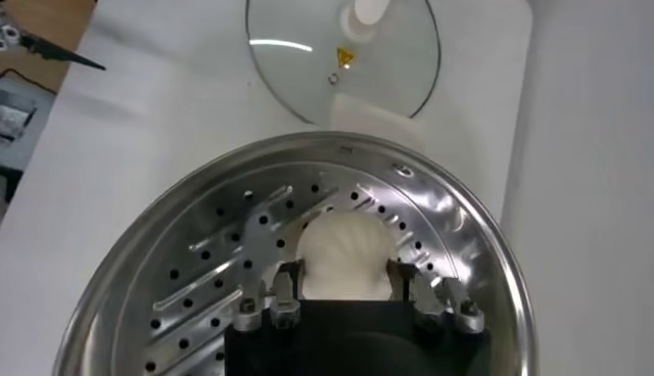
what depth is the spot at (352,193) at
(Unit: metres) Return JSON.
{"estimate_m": 0.275}
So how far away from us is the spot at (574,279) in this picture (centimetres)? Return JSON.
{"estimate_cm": 40.0}
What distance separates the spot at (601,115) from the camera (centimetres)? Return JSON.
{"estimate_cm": 42.8}
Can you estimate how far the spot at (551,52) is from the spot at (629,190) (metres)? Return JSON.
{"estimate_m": 0.284}
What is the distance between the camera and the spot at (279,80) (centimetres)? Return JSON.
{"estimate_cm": 42.8}
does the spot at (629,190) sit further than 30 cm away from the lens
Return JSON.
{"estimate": true}
